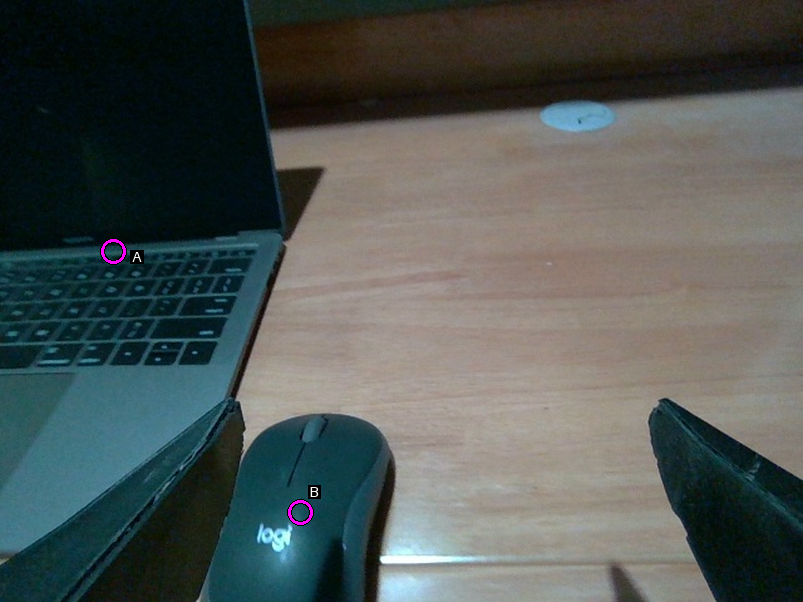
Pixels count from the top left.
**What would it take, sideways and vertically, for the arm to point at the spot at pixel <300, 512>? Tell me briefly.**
Jog 0.042 m to the left and 0.072 m down.

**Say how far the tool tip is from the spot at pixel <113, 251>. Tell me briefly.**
Around 0.342 m, I'd say.

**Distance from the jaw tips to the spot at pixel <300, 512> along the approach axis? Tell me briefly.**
Roughly 0.033 m.

